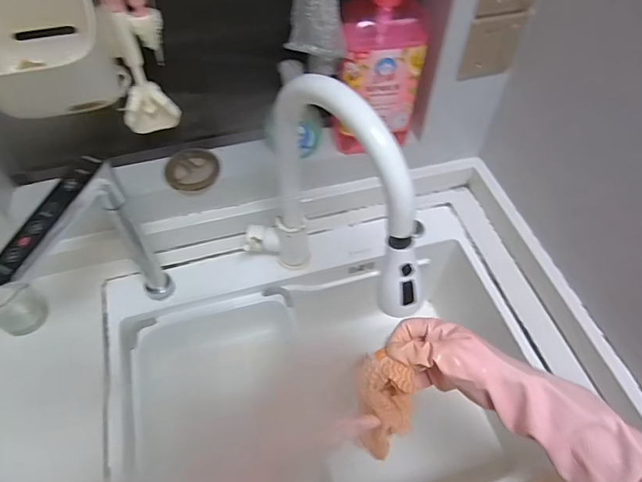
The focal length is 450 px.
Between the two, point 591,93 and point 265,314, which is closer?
point 591,93

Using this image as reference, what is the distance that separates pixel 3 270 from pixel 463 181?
0.70 metres

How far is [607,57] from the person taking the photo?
554 millimetres

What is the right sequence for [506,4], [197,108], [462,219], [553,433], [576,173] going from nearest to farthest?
1. [553,433]
2. [506,4]
3. [576,173]
4. [197,108]
5. [462,219]

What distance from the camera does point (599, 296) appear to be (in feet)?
2.16

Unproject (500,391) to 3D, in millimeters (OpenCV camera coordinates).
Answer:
(160, 134, 399)

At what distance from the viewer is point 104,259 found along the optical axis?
2.151 ft

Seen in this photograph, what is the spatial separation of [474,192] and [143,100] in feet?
1.87

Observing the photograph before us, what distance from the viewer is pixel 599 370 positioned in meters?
0.60

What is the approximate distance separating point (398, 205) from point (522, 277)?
0.41m

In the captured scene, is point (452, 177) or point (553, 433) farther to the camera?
point (452, 177)

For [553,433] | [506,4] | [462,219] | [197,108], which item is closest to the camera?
[553,433]

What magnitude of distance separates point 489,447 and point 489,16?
644 millimetres

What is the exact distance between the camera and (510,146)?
73.7cm

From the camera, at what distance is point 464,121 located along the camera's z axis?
0.74 meters

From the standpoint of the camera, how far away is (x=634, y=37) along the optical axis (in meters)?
0.51

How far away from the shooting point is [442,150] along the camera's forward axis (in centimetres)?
76.6

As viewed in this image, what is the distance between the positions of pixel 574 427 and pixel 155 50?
56.4 centimetres

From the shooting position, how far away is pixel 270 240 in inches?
27.52

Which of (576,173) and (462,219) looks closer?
(576,173)

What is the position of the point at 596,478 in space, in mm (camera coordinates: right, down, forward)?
(223, 192, 361)

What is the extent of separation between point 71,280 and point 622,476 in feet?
2.39

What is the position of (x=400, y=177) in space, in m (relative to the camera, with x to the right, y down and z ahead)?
(0.072, -0.057, 0.402)
